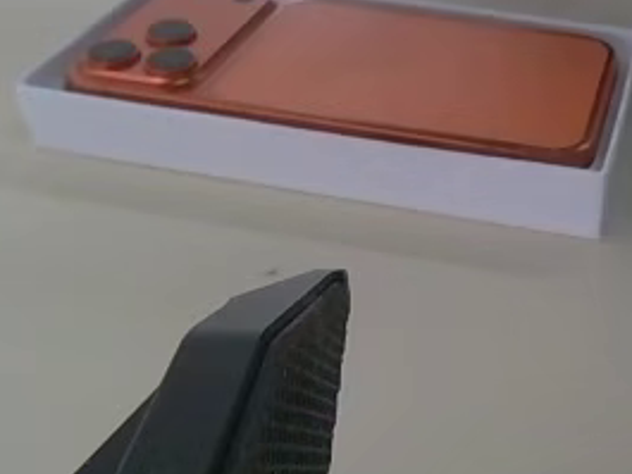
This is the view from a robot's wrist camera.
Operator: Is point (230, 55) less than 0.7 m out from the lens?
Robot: Yes
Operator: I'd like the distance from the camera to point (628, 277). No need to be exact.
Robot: 23 cm
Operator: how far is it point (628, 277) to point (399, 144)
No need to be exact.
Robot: 7 cm
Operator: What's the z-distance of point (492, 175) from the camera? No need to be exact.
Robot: 25 cm
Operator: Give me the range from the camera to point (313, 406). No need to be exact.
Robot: 9 cm
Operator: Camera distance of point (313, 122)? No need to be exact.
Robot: 27 cm
